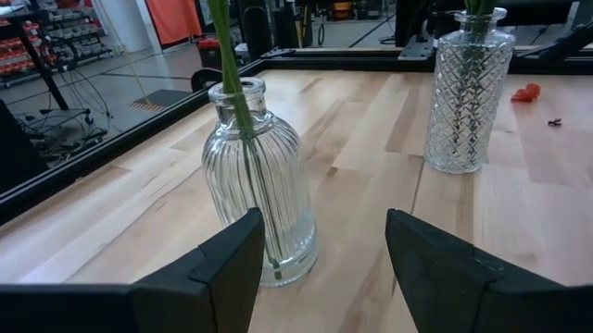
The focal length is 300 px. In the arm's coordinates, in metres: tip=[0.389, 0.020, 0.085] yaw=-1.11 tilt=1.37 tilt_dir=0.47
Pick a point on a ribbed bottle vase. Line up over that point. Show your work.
Ribbed bottle vase: at (259, 193)
Spot straight below the gripper: below the picture
Offset right in the picture: about -0.035 m
Offset up in the picture: about 0.058 m
Picture right, in the arm's axes = (cos(yaw), sin(yaw)) = (cos(-1.11), sin(-1.11)) = (0.445, -0.896)
Picture up, in the arm's axes = (-sin(yaw), cos(yaw)) = (0.896, 0.445)
Move = offset right * picture right + offset up * picture up = -0.035 * (0.445, -0.896) + 0.058 * (0.896, 0.445) = (0.036, 0.057) m
Goal = tip + move = (0.389, 0.020) + (0.036, 0.057) = (0.425, 0.077) m
Distance to move = sqrt(0.036^2 + 0.057^2) = 0.067 m
Lined up before moving (within 0.02 m)? 0.067 >= 0.02, so no
